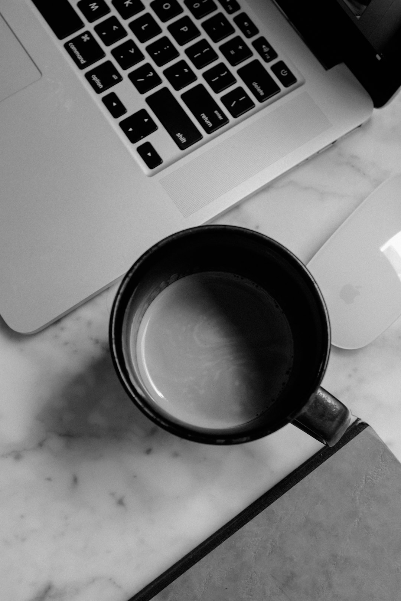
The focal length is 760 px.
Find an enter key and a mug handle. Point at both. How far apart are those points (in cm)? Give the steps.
Enter key: pixel (204, 109), depth ≈ 44.3 cm
Mug handle: pixel (324, 417), depth ≈ 38.6 cm
Gap across the image ≈ 18.1 cm
Depth gap = 44.3 − 38.6 = 5.7 cm
Straight-line distance = √(gap across the image² + depth gap²) = √(18.1² + 5.7²) = 19.0 cm
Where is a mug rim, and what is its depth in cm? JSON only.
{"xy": [143, 399], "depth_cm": 35.9}
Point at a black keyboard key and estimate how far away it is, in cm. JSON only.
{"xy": [173, 118], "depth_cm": 44.1}
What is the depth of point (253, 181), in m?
0.447
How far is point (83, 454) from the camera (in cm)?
44.6
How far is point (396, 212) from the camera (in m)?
0.455
